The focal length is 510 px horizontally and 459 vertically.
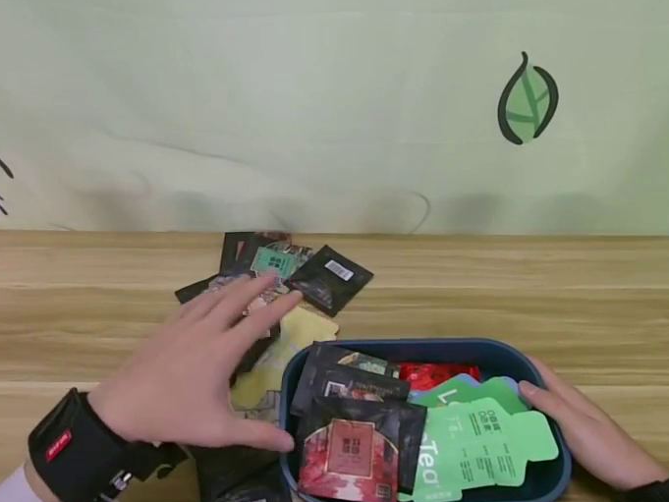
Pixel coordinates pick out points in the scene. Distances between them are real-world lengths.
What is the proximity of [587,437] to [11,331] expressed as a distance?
1.989 ft

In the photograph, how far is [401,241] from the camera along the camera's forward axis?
0.694 m

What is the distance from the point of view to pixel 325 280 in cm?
64.2

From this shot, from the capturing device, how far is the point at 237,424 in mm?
387

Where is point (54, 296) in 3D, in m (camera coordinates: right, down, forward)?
(-0.347, 0.063, 0.620)

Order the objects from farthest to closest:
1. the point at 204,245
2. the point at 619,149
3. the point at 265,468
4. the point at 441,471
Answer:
the point at 204,245, the point at 619,149, the point at 265,468, the point at 441,471

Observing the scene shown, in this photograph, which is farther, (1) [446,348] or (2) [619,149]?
(2) [619,149]

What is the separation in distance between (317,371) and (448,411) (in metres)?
0.125

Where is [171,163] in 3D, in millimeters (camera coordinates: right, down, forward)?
(-191, -115, 584)

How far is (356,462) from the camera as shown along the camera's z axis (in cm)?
43.3

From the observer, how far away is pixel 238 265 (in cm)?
64.7

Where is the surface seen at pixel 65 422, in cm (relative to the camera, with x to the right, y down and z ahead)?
(-18.4, 13.0, 35.0)

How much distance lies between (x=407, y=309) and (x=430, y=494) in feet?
0.764

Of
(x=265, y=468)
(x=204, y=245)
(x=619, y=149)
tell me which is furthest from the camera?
(x=204, y=245)

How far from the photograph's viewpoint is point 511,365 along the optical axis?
0.512m

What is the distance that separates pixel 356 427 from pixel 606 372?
0.297 metres

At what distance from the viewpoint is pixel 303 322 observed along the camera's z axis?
59.7 centimetres

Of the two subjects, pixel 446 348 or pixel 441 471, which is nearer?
pixel 441 471

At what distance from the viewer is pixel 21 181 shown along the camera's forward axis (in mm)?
611

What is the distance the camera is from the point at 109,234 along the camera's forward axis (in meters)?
0.695

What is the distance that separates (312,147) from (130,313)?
0.307m

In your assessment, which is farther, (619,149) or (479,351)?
(619,149)

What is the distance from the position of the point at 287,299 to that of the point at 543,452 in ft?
0.845
